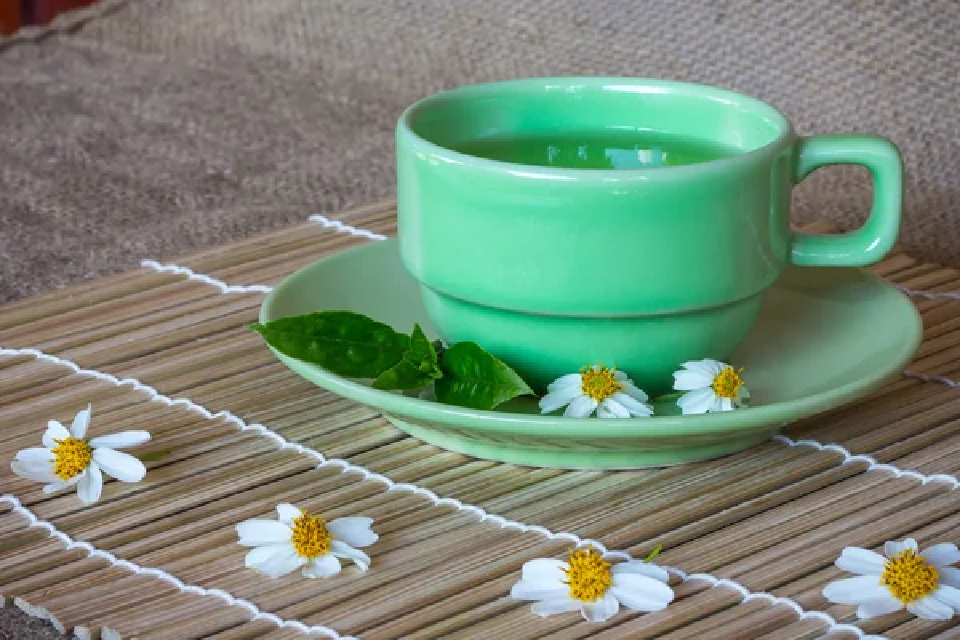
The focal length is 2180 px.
Input: quick check: the saucer rim near x=596, y=424 or the cup rim near x=592, y=82 closer to cam?
Output: The saucer rim.
Input: From the camera, how far is the green cup, in cm? No need to be exact.
Output: Around 46 centimeters.
Input: Quick question, how long is the green cup, in cm? No need to be exact.
Output: Around 11 centimeters.
Input: How far back from the lens is the green saucer, in cm? No need to be exact.
Output: Around 50 centimeters.
Input: Measure longest side of the green saucer. [cm] No need to be exact.
Output: Around 14 centimeters.
Input: How long is the saucer rim near x=596, y=424 in actual size, in cm? No need to be exact.
Output: Around 13 centimeters.
Input: How far is the cup rim near x=592, y=82 located from the green saucer near x=780, y=370, in cm? No need to be exact.
Output: Around 8 centimeters.
